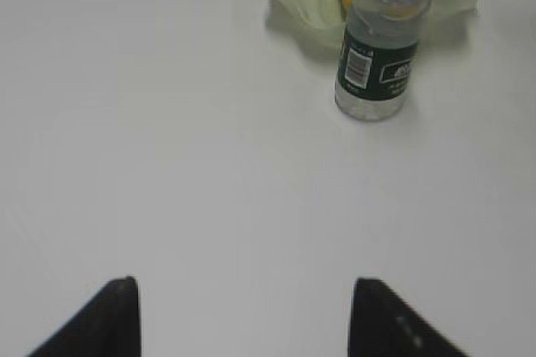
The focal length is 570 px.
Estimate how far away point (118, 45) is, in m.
0.56
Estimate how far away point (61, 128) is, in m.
0.48
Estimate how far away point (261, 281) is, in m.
0.38
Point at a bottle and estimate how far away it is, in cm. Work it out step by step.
Position in the image: (390, 5)
Edge pixels: (353, 0), (423, 19)
Apparent size = √((423 − 353)² + (19 − 0)²) = 73 px
Physical size ≈ 5.2 cm
Depth = focal length × physical size ÷ apparent size = 570 × 5.2 ÷ 73 = 40.6 cm
